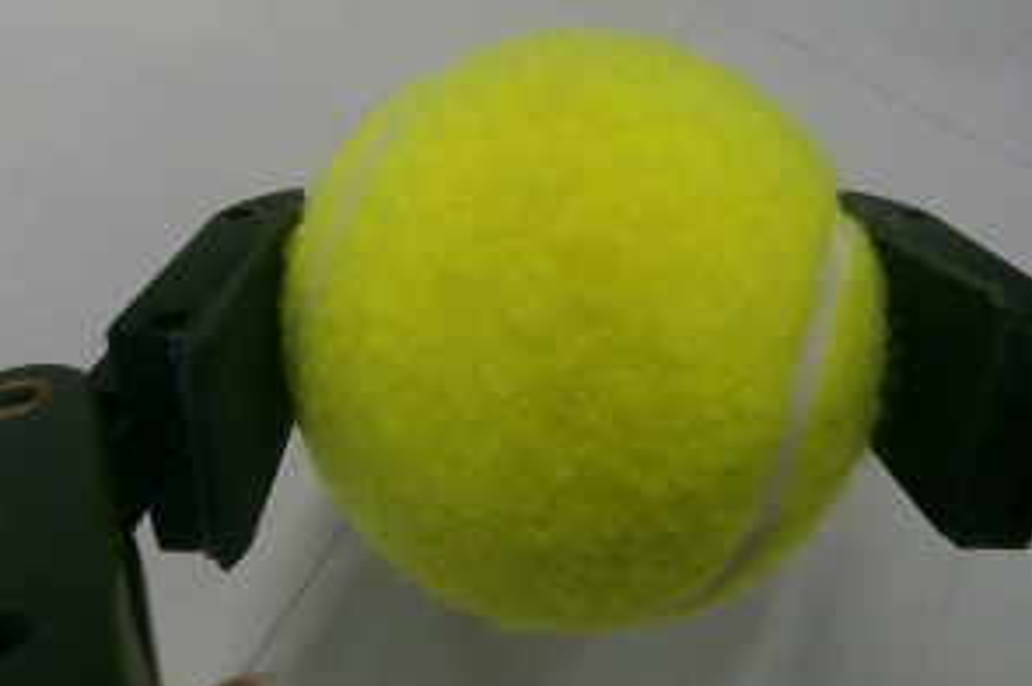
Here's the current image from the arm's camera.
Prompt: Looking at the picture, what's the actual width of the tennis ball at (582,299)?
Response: Probably around 6.6 centimetres.

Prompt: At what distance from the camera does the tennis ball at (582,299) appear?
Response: The camera is 7.3 centimetres from the tennis ball at (582,299).

